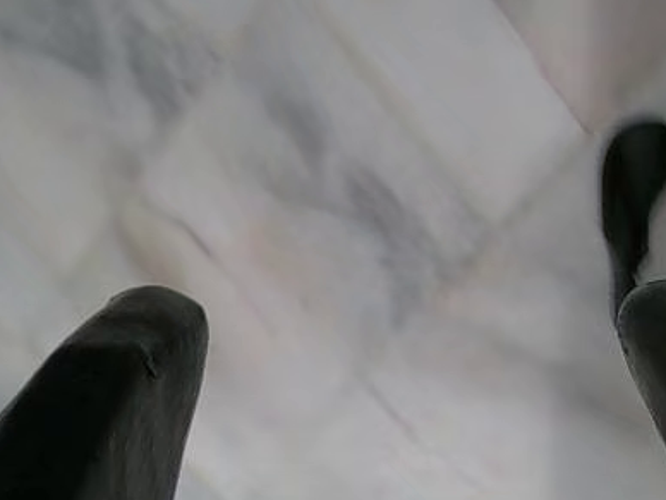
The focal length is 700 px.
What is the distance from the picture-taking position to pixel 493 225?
0.588m

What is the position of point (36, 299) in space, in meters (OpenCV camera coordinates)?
(-0.289, 0.049, 0.698)

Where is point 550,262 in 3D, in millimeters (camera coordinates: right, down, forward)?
(186, 10, 583)

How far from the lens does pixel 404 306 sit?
61.6cm

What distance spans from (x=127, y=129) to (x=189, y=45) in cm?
9.5

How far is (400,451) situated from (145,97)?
0.397m

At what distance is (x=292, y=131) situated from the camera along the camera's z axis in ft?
2.006

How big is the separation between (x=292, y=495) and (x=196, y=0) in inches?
18.29

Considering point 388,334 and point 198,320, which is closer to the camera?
point 198,320

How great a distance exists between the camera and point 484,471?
628 mm

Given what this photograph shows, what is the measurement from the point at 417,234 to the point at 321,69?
0.163 metres

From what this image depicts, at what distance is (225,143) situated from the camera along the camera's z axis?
2.054 ft

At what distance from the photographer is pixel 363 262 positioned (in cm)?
61.8

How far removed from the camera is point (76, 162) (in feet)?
2.166

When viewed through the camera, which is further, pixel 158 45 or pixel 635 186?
pixel 158 45

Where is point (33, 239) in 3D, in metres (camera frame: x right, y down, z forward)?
(-0.286, -0.010, 0.685)

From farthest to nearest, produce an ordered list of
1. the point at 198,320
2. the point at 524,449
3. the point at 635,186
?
1. the point at 524,449
2. the point at 635,186
3. the point at 198,320

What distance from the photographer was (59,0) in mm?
638

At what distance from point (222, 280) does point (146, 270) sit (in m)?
0.074

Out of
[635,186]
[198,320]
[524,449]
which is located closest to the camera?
[198,320]

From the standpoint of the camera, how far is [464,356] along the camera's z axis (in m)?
0.612

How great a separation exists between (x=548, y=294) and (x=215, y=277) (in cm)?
30.0
